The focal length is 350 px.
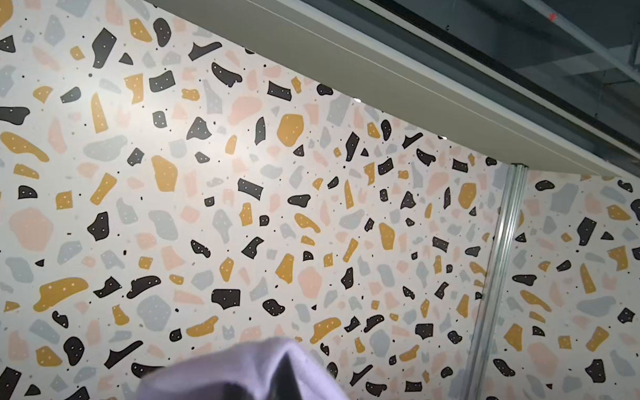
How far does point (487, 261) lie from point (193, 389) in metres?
0.996

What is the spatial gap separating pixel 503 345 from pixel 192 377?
1.002 m

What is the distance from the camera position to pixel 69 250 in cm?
50.0

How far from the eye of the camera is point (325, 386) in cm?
9.5

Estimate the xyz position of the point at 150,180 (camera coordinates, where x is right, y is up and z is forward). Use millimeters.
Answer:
(-285, 30, 550)

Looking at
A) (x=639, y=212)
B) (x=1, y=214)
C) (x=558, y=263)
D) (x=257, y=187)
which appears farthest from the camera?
(x=558, y=263)

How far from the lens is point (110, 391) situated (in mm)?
558

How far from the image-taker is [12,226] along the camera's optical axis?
45.6 centimetres

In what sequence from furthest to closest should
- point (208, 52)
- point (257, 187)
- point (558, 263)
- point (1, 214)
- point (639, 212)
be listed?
1. point (558, 263)
2. point (639, 212)
3. point (257, 187)
4. point (208, 52)
5. point (1, 214)

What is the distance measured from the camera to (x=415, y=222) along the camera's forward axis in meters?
0.858

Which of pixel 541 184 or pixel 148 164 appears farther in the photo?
pixel 541 184

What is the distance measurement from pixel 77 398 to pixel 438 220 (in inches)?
31.09

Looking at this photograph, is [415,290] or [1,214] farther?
[415,290]

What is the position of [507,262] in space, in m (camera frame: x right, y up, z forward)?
(0.450, -0.139, 0.969)

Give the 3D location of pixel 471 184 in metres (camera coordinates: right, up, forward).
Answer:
(0.361, 0.040, 0.932)

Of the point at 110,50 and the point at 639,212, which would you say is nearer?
the point at 110,50

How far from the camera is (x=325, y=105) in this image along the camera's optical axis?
0.712m

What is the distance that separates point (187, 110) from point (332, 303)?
46.4 centimetres

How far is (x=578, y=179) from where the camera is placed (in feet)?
2.930

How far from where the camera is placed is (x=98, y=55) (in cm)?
48.5

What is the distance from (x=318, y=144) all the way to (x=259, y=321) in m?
0.342

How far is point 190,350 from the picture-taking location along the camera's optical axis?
0.621 meters

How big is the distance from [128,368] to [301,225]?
0.381 meters
